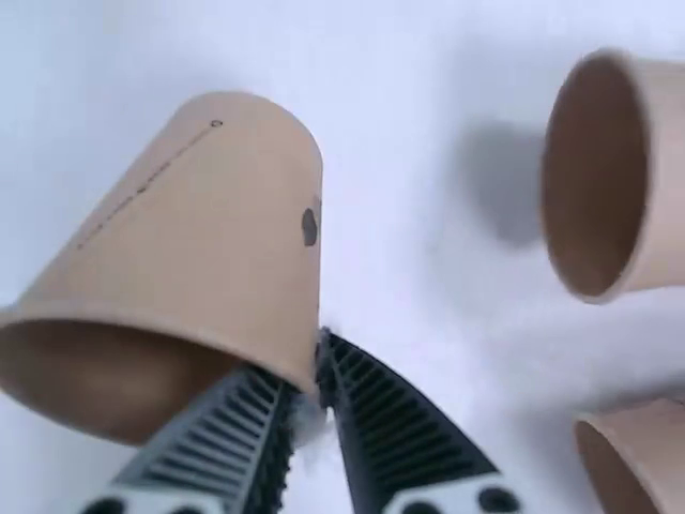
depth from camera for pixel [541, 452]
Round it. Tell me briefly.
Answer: Around 0.18 metres.
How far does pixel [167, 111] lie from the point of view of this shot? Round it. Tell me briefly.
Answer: Maybe 0.19 metres.
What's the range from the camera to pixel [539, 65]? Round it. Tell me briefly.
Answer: Approximately 0.17 metres.
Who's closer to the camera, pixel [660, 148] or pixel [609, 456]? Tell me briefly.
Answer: The nearer one is pixel [660, 148].
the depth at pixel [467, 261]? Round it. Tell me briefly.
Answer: The depth is 0.18 metres.
